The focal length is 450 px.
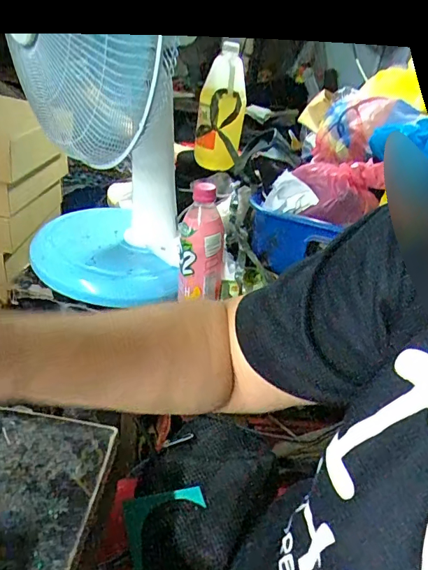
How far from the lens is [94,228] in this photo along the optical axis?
2.542 feet

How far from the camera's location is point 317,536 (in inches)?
10.05

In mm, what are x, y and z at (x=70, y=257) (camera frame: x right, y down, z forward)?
(-218, -42, 684)

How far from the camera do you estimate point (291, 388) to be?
1.032 ft

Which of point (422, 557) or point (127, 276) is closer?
point (422, 557)

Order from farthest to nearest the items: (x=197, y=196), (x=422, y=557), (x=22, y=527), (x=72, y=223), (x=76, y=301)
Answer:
(x=72, y=223) → (x=76, y=301) → (x=197, y=196) → (x=22, y=527) → (x=422, y=557)

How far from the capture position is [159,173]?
0.713 meters

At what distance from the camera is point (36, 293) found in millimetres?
690

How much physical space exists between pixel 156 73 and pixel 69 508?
0.392 metres

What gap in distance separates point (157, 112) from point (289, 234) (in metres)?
0.276

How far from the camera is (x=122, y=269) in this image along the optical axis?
685 millimetres

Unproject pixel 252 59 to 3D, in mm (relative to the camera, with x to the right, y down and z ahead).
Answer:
(132, -782, 1564)

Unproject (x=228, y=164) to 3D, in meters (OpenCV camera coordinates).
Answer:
(0.028, -0.239, 0.894)

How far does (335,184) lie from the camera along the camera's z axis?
26.43 inches

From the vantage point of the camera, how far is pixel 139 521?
411 millimetres

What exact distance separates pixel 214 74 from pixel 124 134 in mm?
344

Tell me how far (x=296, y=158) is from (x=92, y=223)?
0.447 metres

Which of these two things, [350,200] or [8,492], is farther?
[350,200]

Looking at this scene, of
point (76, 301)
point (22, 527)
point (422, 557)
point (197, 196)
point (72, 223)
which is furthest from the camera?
point (72, 223)

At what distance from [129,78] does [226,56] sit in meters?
0.407

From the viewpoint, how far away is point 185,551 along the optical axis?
0.398 meters

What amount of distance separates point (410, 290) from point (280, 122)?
5.373 ft
